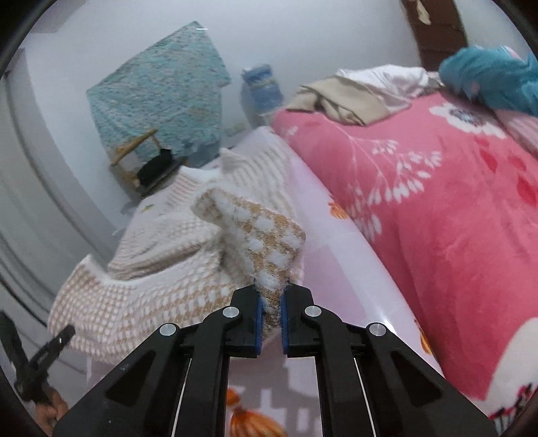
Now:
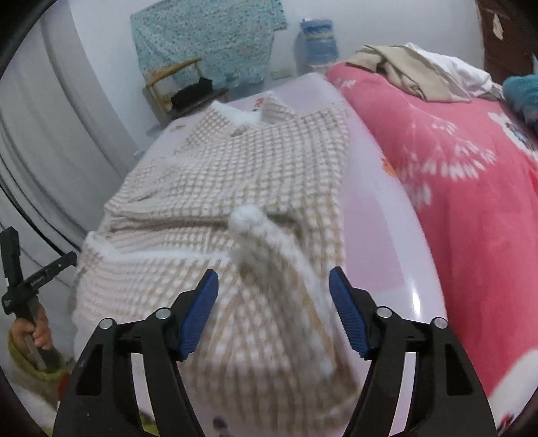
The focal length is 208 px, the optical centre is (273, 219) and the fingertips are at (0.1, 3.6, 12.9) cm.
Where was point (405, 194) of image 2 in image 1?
[358, 230]
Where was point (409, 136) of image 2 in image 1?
[351, 172]
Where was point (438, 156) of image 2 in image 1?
[381, 182]
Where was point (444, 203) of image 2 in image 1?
[394, 227]
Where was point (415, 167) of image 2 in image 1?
[361, 201]
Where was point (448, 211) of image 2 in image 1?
[398, 234]
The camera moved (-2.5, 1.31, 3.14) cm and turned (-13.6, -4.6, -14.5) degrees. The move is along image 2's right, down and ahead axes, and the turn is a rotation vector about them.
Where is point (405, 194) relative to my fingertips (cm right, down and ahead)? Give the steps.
Same point in image 1: (358, 230)
Lens distortion: too large to triangulate
Estimated depth ≈ 18.8 cm
Right of the camera ≈ 14.1 cm
Down from the camera ≈ -2.7 cm
Offset = (right, down, depth) − fingertips = (14.1, -2.7, 18.8) − (0.1, 3.6, 12.9) = (14.0, -6.3, 5.9) cm
Would the fingertips close on that exact spot? no
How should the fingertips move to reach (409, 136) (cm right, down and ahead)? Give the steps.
Same point in image 1: (351, 172)
Lens distortion: too large to triangulate
Estimated depth ≈ 21.1 cm
Right of the camera ≈ 17.6 cm
Down from the camera ≈ -10.8 cm
Offset = (right, down, depth) − fingertips = (17.6, -10.8, 21.1) − (0.1, 3.6, 12.9) = (17.5, -14.4, 8.2) cm
Would the fingertips close on that exact spot? no
